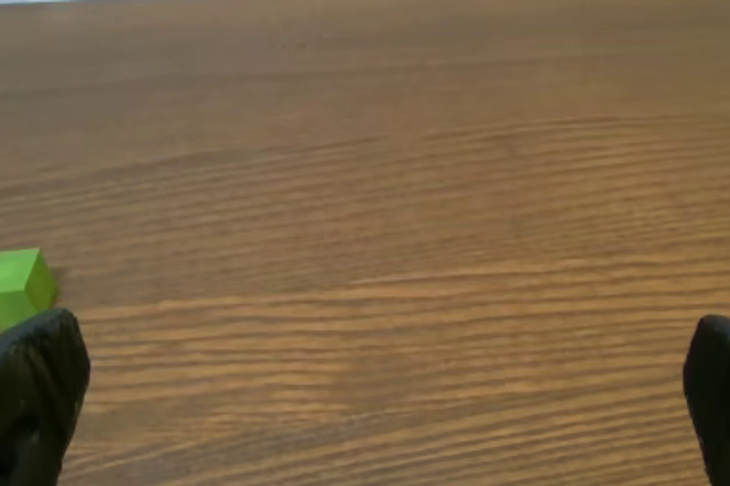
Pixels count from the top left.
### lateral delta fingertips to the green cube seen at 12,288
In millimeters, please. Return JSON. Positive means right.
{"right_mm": -176}

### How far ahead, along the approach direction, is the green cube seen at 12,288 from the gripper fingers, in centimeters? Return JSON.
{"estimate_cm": 14.7}

